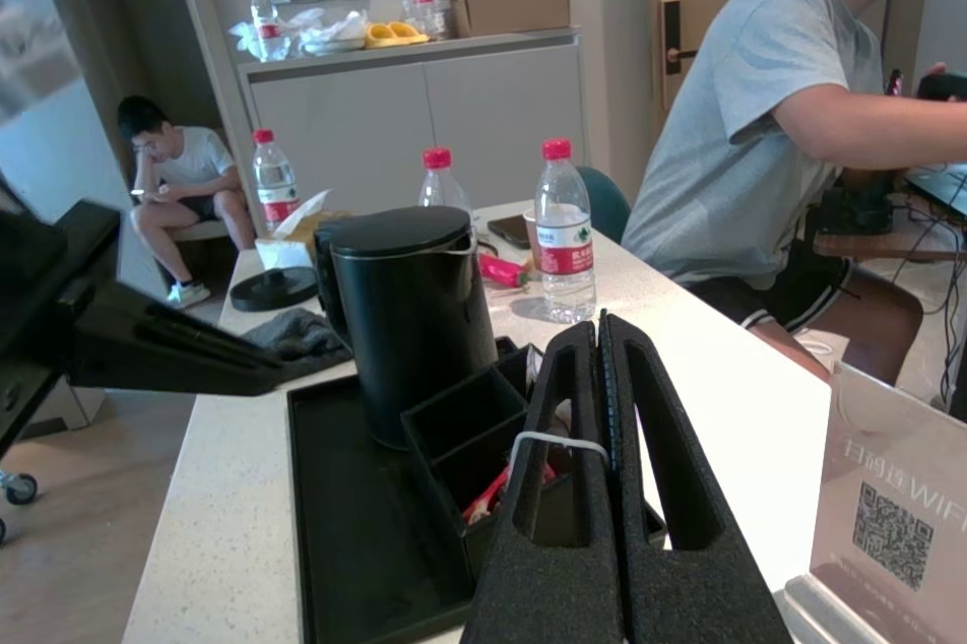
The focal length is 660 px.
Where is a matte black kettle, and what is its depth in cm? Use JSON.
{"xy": [404, 304], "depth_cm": 52.1}
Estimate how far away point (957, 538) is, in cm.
29.6
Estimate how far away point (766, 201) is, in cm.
112.7
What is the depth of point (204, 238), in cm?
333.9
